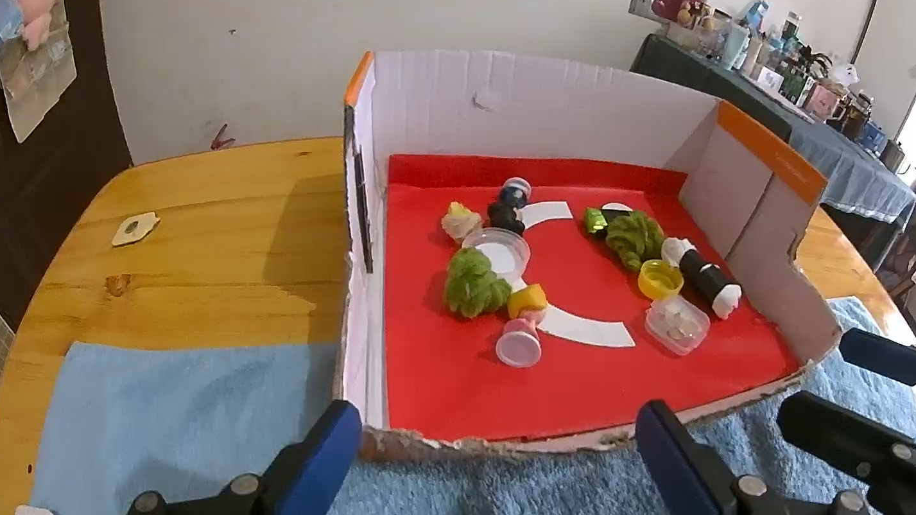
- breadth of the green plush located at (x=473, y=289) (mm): 29
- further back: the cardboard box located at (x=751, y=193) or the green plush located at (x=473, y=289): cardboard box
